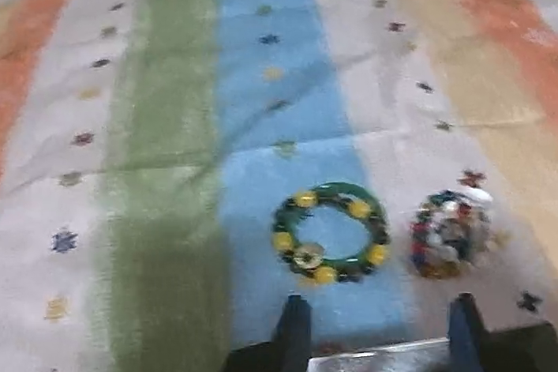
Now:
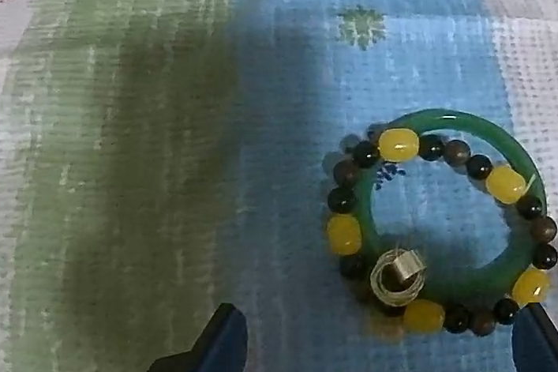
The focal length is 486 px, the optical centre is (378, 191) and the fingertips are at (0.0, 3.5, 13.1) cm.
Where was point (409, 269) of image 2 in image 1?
[316, 253]
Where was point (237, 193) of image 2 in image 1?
[228, 230]
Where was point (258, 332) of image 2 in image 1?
[241, 288]
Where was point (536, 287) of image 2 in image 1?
[381, 254]
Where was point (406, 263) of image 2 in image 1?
[314, 251]
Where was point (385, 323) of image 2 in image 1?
[305, 279]
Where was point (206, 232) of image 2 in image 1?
[212, 248]
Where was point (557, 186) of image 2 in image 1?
[394, 209]
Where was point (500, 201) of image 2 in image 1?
[357, 217]
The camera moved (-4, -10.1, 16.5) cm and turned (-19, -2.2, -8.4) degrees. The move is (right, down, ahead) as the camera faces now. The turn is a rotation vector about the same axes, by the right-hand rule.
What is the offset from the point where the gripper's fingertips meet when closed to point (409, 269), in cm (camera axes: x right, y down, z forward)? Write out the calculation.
In image 1: (316, 253)
Lens distortion: small
With the camera's turn undone = (316, 253) rotated by (19, 2.2, 8.4) degrees = (338, 82)
Parallax in y = 82 - 269 = -187 px
Pixels from centre = 82 - 191 = -109 px
Depth = (focal length · move down - pixels from centre · move ahead) / parallax = (486 · (-10.1) - (-109) · 16.5) / (-187) = (-4908.6 - (-1798.5)) / (-187) = -3110.1 / (-187) = 16.6 cm
Right of the camera = (x - centre x) · depth / focal length = (409 - 378) · 16.6 / 486 = 1.1 cm
Down from the camera = (y - centre y) · depth / focal length = (269 - 191) · 16.6 / 486 = 2.7 cm
Offset = (right, down, depth) - fingertips = (1.1, 2.7, 16.6) - (0.0, 3.5, 13.1) = (1.1, -0.8, 3.5) cm
Would the fingertips close on that exact spot? no
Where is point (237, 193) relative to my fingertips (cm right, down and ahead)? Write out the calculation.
In image 1: (228, 230)
Lens distortion: small
With the camera's turn undone = (228, 230) rotated by (19, 2.2, 8.4) degrees = (251, 45)
Parallax in y = 45 - 193 = -148 px
Pixels from centre = 45 - 191 = -146 px
Depth = (focal length · move down - pixels from centre · move ahead) / parallax = (486 · (-10.1) - (-146) · 16.5) / (-148) = (-4908.6 - (-2409)) / (-148) = -2499.6 / (-148) = 16.9 cm
Right of the camera ≈ -5.1 cm
Down from the camera ≈ 0.1 cm
Offset = (right, down, depth) - fingertips = (-5.1, 0.1, 16.9) - (0.0, 3.5, 13.1) = (-5.1, -3.4, 3.8) cm
Would the fingertips close on that exact spot? no
